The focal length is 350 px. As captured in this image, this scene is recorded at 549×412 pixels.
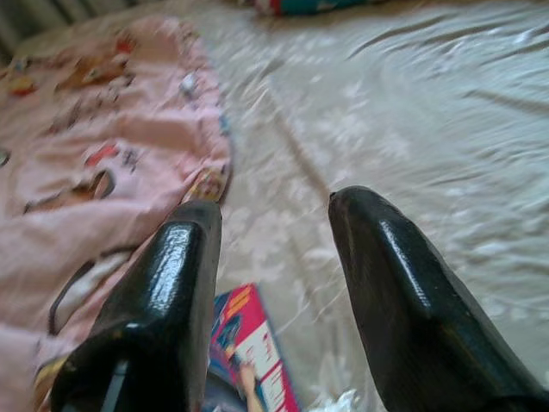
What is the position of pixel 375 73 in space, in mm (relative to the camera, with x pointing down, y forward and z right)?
(-258, 672, 197)

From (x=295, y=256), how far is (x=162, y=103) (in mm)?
447

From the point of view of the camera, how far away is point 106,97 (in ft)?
2.41

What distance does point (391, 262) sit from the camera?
2.56 inches

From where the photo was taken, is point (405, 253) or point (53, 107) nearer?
point (405, 253)

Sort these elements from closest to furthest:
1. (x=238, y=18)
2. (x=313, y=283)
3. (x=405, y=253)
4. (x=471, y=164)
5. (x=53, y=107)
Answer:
(x=405, y=253), (x=313, y=283), (x=471, y=164), (x=53, y=107), (x=238, y=18)

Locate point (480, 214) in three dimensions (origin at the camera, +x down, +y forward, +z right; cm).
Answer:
(1.0, 43.3, 25.8)

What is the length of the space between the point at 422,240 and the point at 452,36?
811mm

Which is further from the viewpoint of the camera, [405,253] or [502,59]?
[502,59]

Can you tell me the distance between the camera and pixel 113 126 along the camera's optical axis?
25.60 inches

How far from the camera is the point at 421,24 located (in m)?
0.76

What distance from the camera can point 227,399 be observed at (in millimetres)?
330

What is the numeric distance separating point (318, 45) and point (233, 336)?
0.67 metres

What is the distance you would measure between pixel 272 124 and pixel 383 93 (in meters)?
0.21

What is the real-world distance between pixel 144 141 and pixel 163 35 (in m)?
0.37

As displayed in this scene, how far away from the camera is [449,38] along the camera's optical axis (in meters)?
0.71

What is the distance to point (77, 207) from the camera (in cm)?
45.9

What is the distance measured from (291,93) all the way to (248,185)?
247 millimetres

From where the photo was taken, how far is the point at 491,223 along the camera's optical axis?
421 mm

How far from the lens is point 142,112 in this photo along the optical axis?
0.67 metres

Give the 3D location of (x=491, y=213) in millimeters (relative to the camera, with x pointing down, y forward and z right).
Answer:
(9, 431, 272)

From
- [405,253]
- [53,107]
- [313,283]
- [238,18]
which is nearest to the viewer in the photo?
[405,253]

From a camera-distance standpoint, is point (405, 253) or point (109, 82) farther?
point (109, 82)
